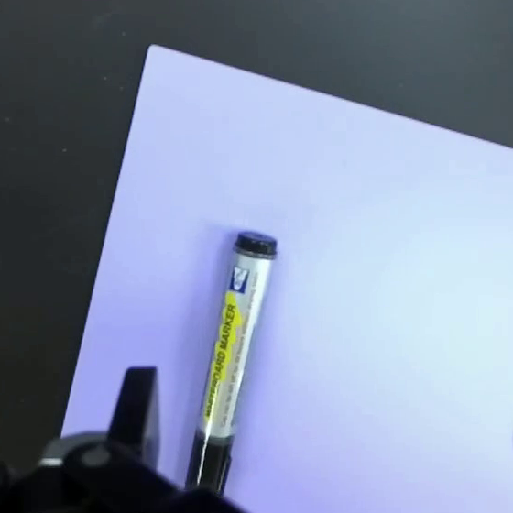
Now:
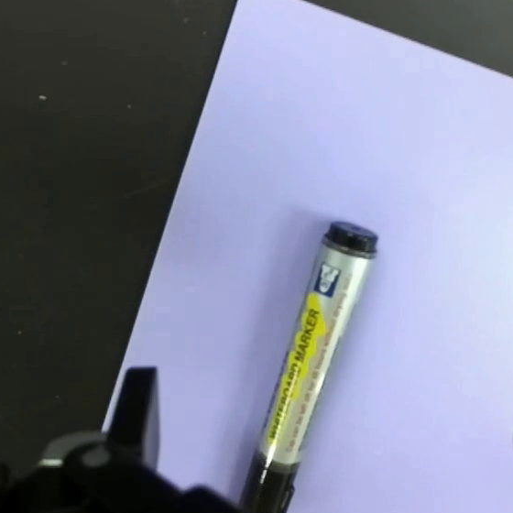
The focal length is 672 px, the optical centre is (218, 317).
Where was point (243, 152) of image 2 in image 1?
[161, 182]
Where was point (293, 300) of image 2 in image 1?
[213, 299]
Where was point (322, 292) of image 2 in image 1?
[236, 290]
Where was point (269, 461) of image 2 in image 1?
[208, 436]
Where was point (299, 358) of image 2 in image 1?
[223, 346]
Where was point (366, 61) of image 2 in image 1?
[253, 104]
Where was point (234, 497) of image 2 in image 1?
[182, 474]
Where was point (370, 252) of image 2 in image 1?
[272, 254]
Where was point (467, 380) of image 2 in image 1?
[364, 355]
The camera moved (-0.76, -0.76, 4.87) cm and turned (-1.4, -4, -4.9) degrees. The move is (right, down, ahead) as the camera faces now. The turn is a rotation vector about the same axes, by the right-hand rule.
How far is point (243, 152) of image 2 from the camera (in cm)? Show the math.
In image 1: (161, 182)
Lens distortion: small
Without the rotation = (161, 182) rotated by (1.4, 4, 4.9) degrees = (220, 163)
Parallax in x = 220 − 243 = -23 px
Pixels from centre = 220 − 218 = 2 px
Depth = (focal length × move right − pixels from centre × move ahead) / parallax = (672 × (-0.76) − 2 × 4.87) / (-23) = (-510.72 − 9.74) / (-23) = -520.46 / (-23) = 22.6 cm
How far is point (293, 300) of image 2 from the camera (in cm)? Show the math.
In image 1: (213, 299)
Lens distortion: small
Without the rotation = (213, 299) rotated by (1.4, 4, 4.9) degrees = (262, 284)
Parallax in x = 262 − 293 = -31 px
Pixels from centre = 262 − 218 = 44 px
Depth = (focal length × move right − pixels from centre × move ahead) / parallax = (672 × (-0.76) − 44 × 4.87) / (-31) = (-510.72 − 214.28) / (-31) = -725 / (-31) = 23.4 cm
